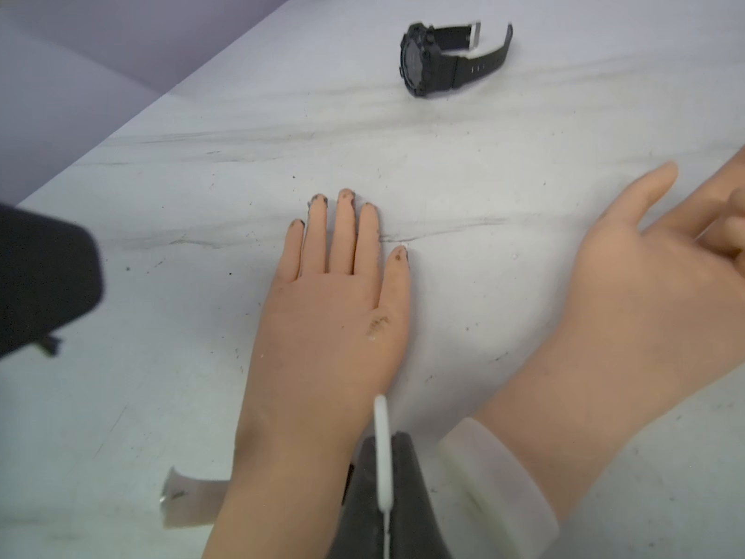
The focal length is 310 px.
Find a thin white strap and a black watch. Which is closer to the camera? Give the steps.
Thin white strap: at (515, 513), depth: about 10.5 cm
Black watch: at (431, 71), depth: about 28.3 cm
Depths: 10.5 < 28.3
Closer to the camera: thin white strap
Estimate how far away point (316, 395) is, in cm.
14.1
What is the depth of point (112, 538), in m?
0.16
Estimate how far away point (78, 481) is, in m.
0.18
